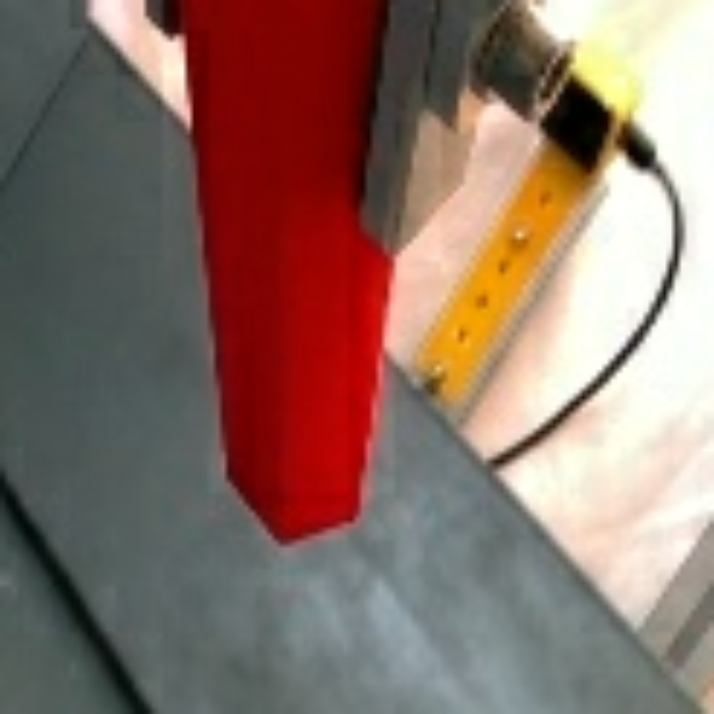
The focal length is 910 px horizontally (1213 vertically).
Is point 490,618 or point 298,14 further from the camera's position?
point 490,618

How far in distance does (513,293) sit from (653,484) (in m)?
0.118

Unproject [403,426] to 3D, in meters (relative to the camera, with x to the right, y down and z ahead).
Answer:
(0.024, 0.028, 0.512)

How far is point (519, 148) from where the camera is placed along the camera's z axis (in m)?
0.612

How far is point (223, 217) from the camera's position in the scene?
157 mm

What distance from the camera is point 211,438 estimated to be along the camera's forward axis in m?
0.488

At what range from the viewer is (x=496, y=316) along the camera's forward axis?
569mm

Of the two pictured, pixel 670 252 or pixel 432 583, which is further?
pixel 670 252

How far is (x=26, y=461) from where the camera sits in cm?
46.3

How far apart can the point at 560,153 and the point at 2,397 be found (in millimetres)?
338

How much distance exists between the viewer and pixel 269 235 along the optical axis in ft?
0.498

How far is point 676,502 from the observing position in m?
0.568

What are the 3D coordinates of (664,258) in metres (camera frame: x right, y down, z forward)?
(0.186, -0.046, 0.581)

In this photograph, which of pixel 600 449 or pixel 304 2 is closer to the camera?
pixel 304 2

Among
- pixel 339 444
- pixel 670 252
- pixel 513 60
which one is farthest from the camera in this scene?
pixel 670 252

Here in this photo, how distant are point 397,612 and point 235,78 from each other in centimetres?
35.3

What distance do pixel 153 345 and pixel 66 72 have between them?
18.7 centimetres

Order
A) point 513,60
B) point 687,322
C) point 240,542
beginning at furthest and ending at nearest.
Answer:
1. point 687,322
2. point 240,542
3. point 513,60

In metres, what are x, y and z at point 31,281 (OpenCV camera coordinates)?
(-0.191, -0.033, 0.515)

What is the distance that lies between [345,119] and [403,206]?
1.3 centimetres

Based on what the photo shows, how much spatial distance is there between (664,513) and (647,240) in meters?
0.124

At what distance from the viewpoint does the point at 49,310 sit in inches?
20.00

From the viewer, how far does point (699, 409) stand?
1.856ft
